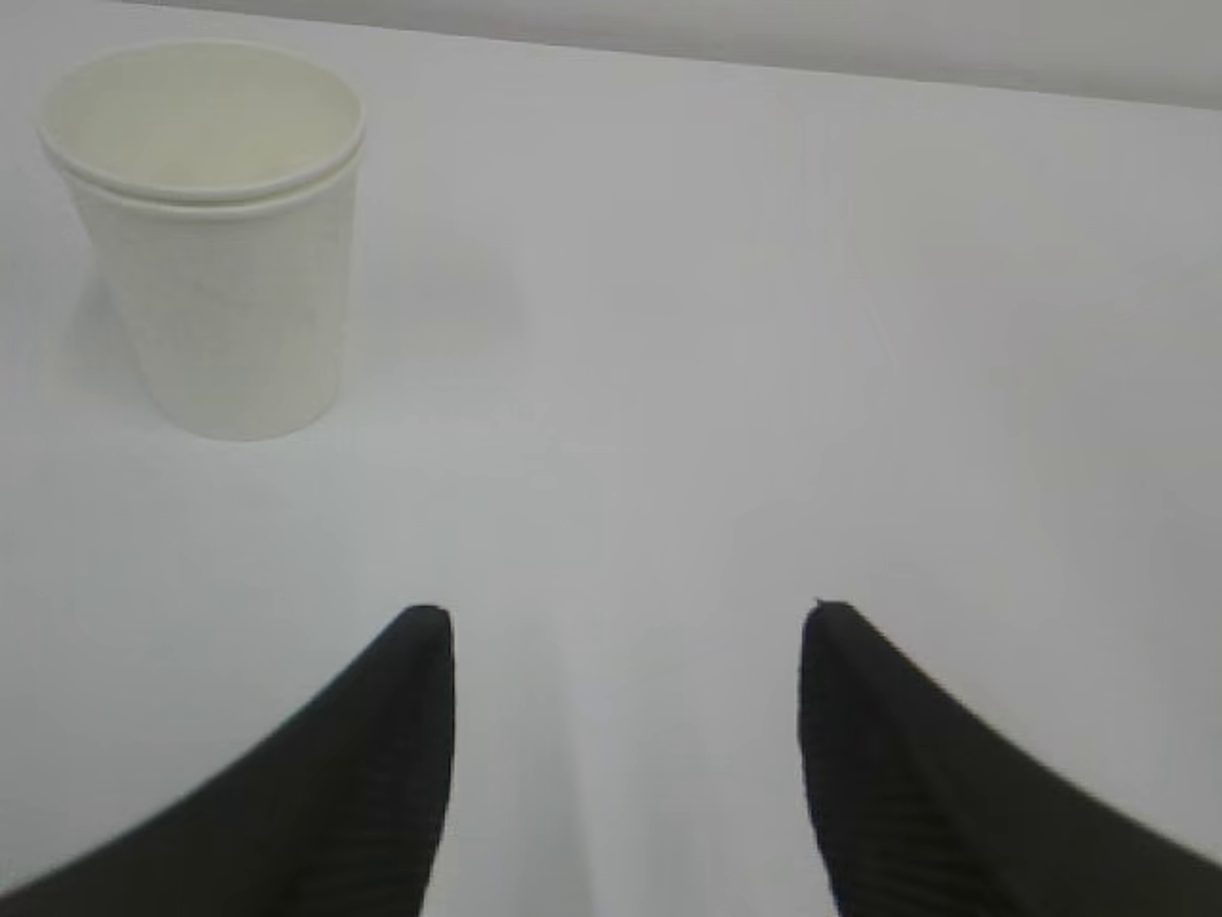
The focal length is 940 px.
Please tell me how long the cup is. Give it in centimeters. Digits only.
10.0
